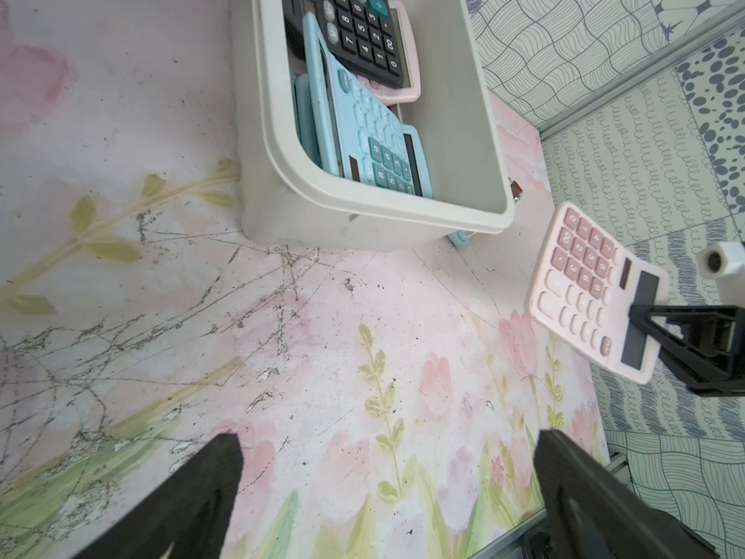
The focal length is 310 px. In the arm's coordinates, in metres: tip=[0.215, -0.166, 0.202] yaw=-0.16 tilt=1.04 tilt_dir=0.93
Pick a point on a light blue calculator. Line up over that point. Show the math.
Light blue calculator: at (371, 148)
Where the gripper would land: (233, 429)
Error right in the picture ≈ 0.043 m
Error up in the picture ≈ 0.193 m
Picture right, in the arm's axes = (cos(yaw), sin(yaw)) = (cos(-0.16), sin(-0.16)) = (0.987, -0.159)
Picture up, in the arm's axes = (-sin(yaw), cos(yaw)) = (0.159, 0.987)
Move = error right × picture right + error up × picture up = 0.043 × (0.987, -0.159) + 0.193 × (0.159, 0.987) = (0.073, 0.184) m
Goal = tip + move = (0.215, -0.166) + (0.073, 0.184) = (0.288, 0.018) m
Length of the move = √(0.073² + 0.184²) = 0.198 m
Lined up before moving (within 0.02 m)? 0.198 ≥ 0.02, so no
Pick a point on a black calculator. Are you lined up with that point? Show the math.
Black calculator: at (358, 26)
Where the gripper would land: (233, 429)
Error right in the picture ≈ 0.024 m
Error up in the picture ≈ 0.312 m
Picture right, in the arm's axes = (cos(yaw), sin(yaw)) = (cos(-0.16), sin(-0.16)) = (0.987, -0.159)
Picture up, in the arm's axes = (-sin(yaw), cos(yaw)) = (0.159, 0.987)
Move = error right × picture right + error up × picture up = 0.024 × (0.987, -0.159) + 0.312 × (0.159, 0.987) = (0.073, 0.304) m
Goal = tip + move = (0.215, -0.166) + (0.073, 0.304) = (0.288, 0.138) m
Length of the move = √(0.073² + 0.304²) = 0.313 m
Lined up (within 0.02 m)? 0.313 ≥ 0.02, so no
